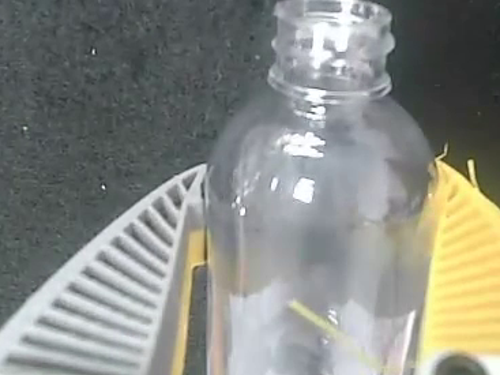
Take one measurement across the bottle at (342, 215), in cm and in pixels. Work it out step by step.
Physical size: about 4.1 cm
Edges: (206, 215), (432, 215)
Size in pixels = 432 - 206 = 226 px
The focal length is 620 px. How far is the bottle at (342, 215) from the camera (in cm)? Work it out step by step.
Distance from the camera = focal length * physical size / size in pixels = 620 * 4.1 / 226 = 11.2 cm
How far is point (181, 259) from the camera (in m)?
0.10
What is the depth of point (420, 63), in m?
0.15
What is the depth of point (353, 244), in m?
0.10
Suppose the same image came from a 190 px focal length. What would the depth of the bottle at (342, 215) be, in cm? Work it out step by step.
Distance from the camera = focal length * physical size / size in pixels = 190 * 4.1 / 226 = 3.4 cm
